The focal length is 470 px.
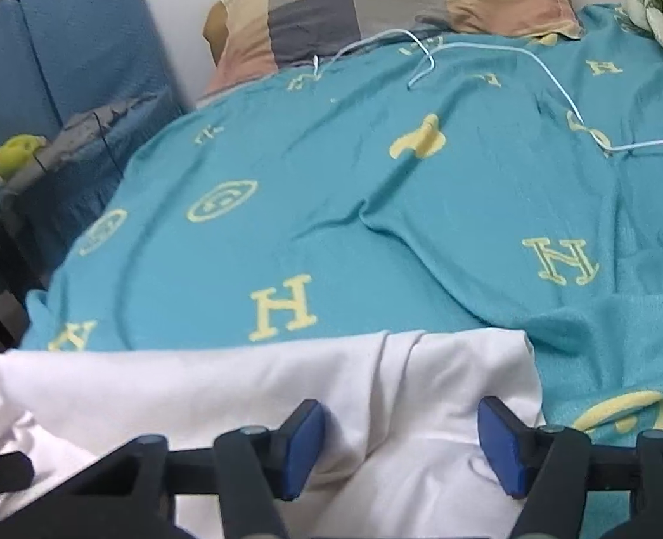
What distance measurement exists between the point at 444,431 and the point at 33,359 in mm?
188

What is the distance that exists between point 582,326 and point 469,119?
0.302 m

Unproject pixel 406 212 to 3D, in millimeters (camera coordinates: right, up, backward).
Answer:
(51, 40, -323)

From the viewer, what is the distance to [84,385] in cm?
17.7

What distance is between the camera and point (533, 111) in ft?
1.396

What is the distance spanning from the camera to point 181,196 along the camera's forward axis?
48.8cm

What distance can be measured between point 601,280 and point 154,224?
1.315ft

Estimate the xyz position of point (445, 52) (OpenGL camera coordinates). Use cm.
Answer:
(15.5, 31.7, -62.2)

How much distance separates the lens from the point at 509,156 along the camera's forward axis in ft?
1.184

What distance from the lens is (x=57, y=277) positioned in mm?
469

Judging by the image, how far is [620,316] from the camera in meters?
0.187

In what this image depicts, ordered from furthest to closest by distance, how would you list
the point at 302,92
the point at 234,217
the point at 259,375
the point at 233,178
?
1. the point at 302,92
2. the point at 233,178
3. the point at 234,217
4. the point at 259,375

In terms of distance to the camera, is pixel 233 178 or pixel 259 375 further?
pixel 233 178

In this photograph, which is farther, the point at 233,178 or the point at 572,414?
the point at 233,178

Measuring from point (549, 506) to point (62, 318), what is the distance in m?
0.412

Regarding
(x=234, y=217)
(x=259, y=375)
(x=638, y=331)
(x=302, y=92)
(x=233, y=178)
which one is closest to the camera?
(x=259, y=375)

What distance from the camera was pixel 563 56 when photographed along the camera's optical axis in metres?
0.543

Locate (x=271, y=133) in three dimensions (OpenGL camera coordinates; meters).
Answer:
(-0.074, 0.162, -0.549)

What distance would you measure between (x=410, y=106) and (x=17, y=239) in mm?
939

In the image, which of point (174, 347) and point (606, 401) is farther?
point (174, 347)

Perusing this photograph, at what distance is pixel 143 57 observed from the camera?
3.678 feet

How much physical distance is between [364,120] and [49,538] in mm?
488

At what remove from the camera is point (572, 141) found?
0.362 meters
